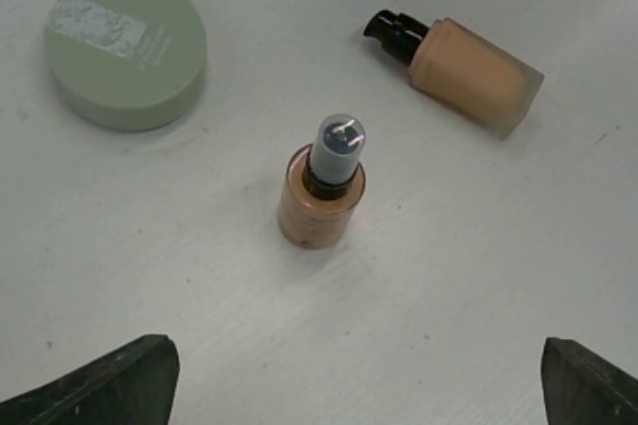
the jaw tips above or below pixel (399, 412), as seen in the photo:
above
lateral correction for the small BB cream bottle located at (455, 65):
right
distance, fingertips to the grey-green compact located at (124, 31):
26 cm
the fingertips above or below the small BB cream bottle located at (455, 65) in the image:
below
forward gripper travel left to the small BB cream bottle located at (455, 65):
24 cm
